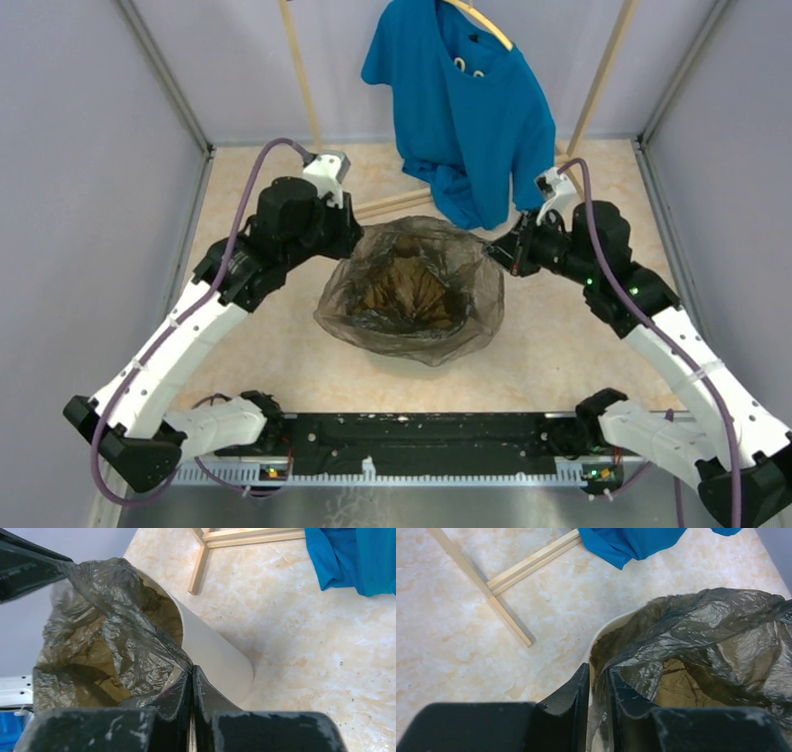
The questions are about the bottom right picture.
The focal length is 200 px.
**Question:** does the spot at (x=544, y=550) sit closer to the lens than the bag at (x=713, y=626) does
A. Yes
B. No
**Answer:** B

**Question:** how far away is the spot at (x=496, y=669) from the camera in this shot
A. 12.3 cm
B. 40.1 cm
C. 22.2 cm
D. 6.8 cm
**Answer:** B

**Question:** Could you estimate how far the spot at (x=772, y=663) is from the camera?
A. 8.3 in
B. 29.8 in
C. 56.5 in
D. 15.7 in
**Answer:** A

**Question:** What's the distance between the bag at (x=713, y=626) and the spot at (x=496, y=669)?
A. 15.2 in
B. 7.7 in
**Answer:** A

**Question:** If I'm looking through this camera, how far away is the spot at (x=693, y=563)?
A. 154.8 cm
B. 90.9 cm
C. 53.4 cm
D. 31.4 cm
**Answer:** C

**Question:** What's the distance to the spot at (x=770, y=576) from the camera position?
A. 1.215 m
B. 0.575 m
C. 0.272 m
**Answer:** B

